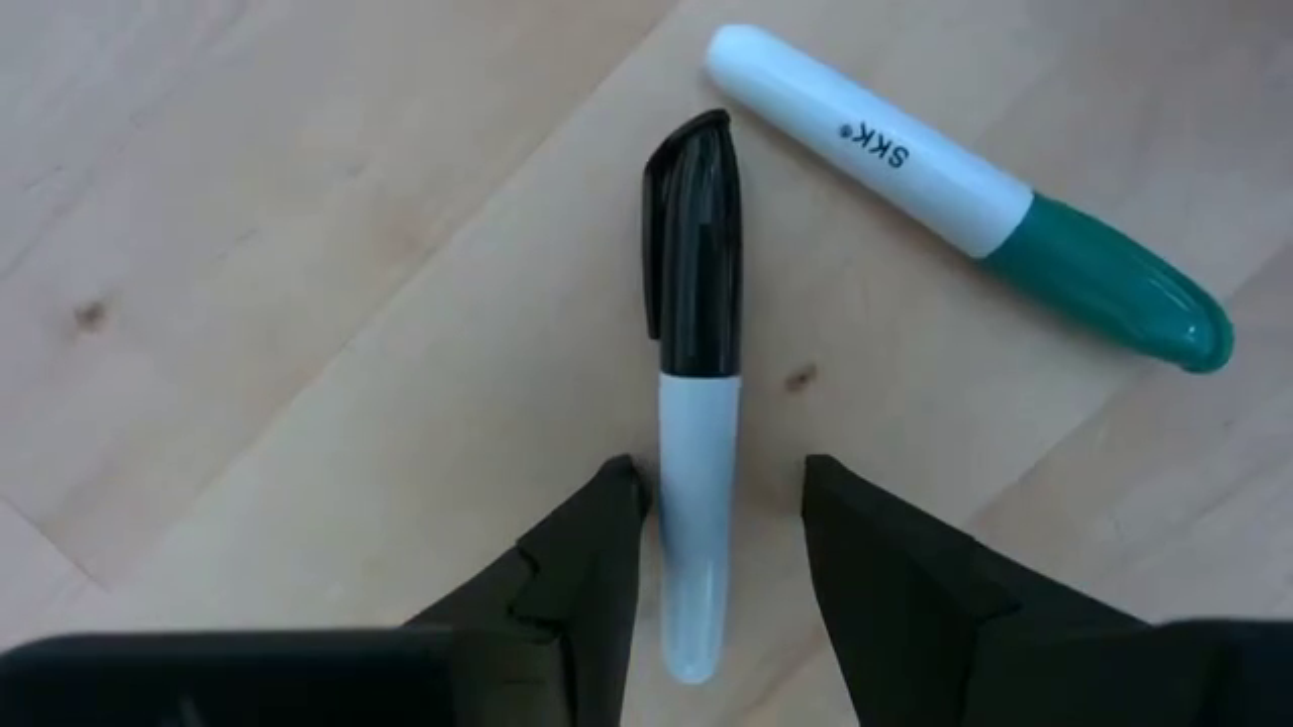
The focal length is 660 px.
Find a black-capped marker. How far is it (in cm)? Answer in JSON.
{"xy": [691, 374], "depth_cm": 9.1}
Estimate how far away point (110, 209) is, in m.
0.096
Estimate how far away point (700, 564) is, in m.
0.098
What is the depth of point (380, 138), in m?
0.092
